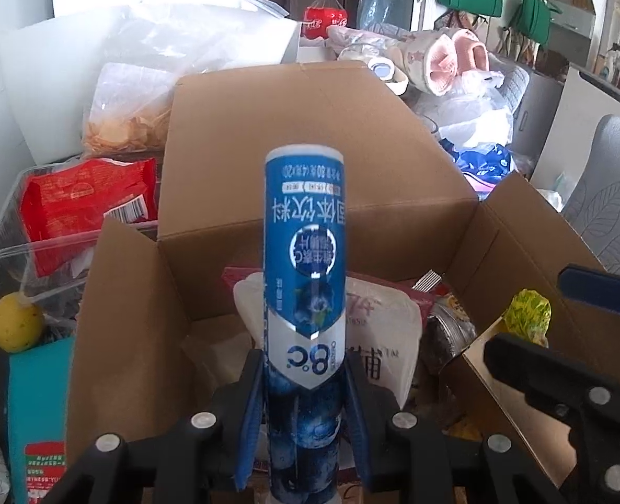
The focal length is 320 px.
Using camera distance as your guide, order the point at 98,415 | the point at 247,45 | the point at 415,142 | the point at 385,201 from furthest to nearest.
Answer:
the point at 247,45 → the point at 415,142 → the point at 385,201 → the point at 98,415

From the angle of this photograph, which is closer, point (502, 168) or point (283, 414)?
point (283, 414)

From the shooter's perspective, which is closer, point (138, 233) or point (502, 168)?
point (138, 233)

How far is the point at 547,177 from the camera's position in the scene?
135.2 centimetres

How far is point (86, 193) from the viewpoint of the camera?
23.7 centimetres

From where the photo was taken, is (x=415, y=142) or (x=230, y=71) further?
(x=230, y=71)

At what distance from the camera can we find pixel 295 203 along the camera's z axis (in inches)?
3.84

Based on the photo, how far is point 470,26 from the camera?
135.9 centimetres

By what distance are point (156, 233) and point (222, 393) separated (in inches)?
7.05

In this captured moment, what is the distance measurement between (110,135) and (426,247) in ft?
1.06

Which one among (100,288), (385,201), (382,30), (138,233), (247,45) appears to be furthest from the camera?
(382,30)

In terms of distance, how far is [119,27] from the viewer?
0.21 meters

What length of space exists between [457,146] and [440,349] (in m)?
0.27

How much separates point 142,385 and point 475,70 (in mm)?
515

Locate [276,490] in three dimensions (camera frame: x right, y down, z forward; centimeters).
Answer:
(-1.2, 8.7, 9.4)

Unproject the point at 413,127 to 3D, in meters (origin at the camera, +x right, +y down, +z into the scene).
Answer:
(0.093, -0.113, 0.265)

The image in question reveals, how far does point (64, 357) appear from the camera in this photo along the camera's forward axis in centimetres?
19.9

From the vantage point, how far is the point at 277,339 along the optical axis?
3.86 inches

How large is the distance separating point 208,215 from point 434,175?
16.5cm

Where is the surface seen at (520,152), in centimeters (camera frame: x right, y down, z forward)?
(128.0, -63.1, 158.5)

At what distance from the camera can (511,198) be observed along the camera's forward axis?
199 millimetres

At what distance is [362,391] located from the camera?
88 mm

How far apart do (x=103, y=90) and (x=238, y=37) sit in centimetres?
15.8
